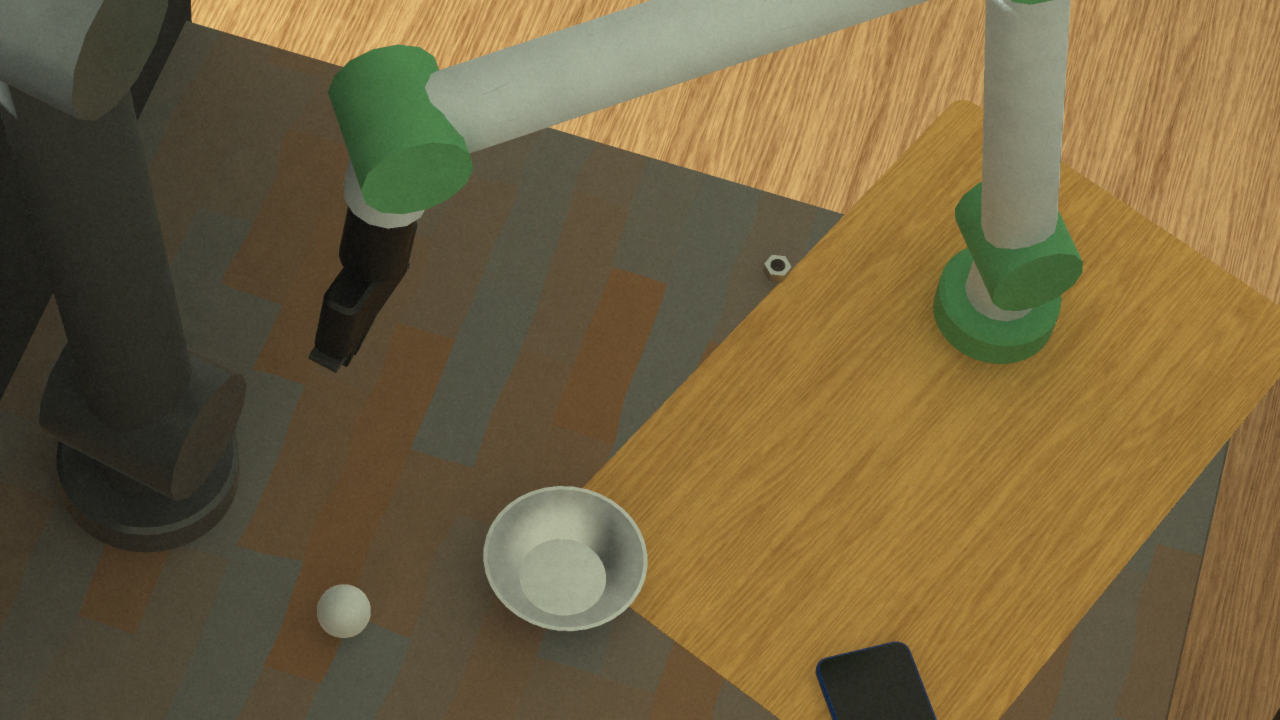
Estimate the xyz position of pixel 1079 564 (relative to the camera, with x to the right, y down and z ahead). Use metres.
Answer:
(0.340, 0.158, 2.399)

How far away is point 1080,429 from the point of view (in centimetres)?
246.6

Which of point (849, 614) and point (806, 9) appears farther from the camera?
point (849, 614)

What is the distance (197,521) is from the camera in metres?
2.316

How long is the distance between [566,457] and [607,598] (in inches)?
5.16

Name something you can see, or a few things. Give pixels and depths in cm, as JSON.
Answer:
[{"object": "nut", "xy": [777, 262], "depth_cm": 251.9}]

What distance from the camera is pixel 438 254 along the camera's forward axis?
250.0 cm

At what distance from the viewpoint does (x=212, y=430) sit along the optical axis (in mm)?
2267

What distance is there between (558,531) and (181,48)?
55.2 centimetres

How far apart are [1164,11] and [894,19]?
1.071 ft

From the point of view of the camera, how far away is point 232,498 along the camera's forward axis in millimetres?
2352

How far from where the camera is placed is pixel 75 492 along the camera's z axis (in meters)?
2.314

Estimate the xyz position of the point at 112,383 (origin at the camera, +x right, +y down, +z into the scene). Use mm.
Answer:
(-367, 16, 2156)

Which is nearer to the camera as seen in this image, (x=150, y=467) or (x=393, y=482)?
(x=150, y=467)

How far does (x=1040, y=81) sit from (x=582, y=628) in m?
0.522

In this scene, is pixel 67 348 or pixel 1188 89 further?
pixel 1188 89

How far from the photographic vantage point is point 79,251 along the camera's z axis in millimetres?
1979

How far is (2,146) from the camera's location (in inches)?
86.82
